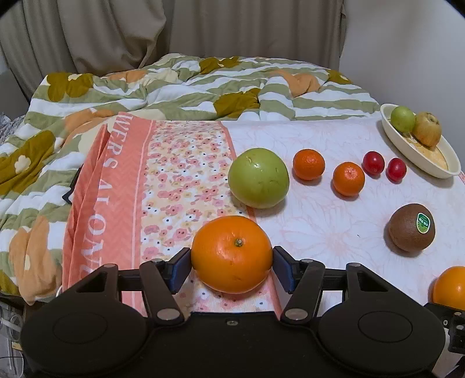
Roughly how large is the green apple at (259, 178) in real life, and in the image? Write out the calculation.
True size ≈ 5.4 cm
Endpoints: (237, 157), (281, 200)
Apparent size = √((281 − 237)² + (200 − 157)²) = 62 px
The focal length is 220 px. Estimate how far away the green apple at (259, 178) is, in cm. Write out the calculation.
Distance from the camera = focal length × true size / apparent size = 220 × 5.4 / 62 = 19.2 cm
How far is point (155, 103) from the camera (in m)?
0.701
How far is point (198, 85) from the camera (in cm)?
78.0
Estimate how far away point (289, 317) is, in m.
0.060
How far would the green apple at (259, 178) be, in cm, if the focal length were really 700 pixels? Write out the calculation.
Distance from the camera = focal length × true size / apparent size = 700 × 5.4 / 62 = 61.0 cm
